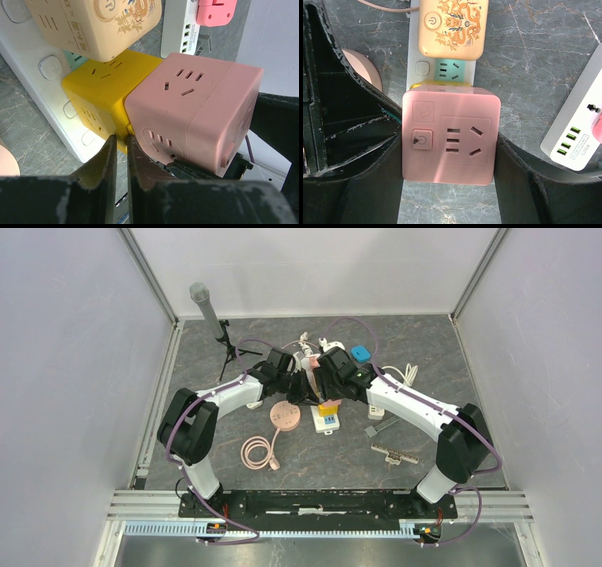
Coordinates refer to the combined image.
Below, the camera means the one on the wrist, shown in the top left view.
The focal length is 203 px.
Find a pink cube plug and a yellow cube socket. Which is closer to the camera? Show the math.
Pink cube plug: at (198, 112), depth ≈ 10.5 cm
Yellow cube socket: at (102, 93), depth ≈ 13.3 cm
Comparison: 10.5 < 13.3
Closer to the camera: pink cube plug
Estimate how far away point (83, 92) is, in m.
0.141
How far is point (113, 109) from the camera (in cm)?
12.5
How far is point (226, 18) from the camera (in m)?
0.274
